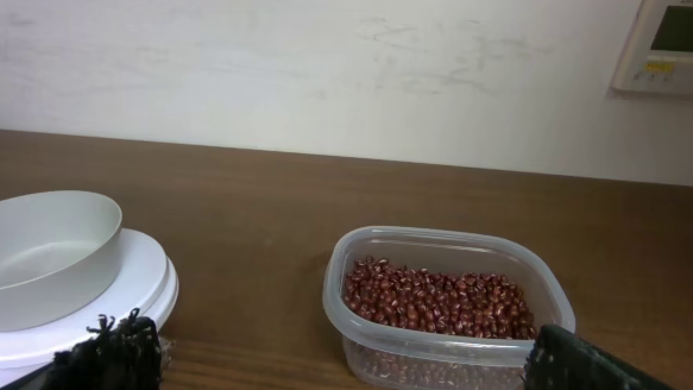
camera range to the point at x=239, y=150 (millimeters)	630
sensor-to-point at x=210, y=348 distance (millimeters)	293
camera range to the point at x=301, y=155 (millimeters)	625
the point at x=239, y=150 to the point at x=376, y=236 straight line (millimeters)	390
range to the point at x=376, y=236 (millimeters)	311
lens-to-point at x=11, y=56 distance (millimeters)	599
shallower of the point at x=168, y=7 and the point at x=597, y=289	point at x=597, y=289
estimated 3D distance, the point at x=597, y=289 to the point at x=210, y=348 (millimeters)	362
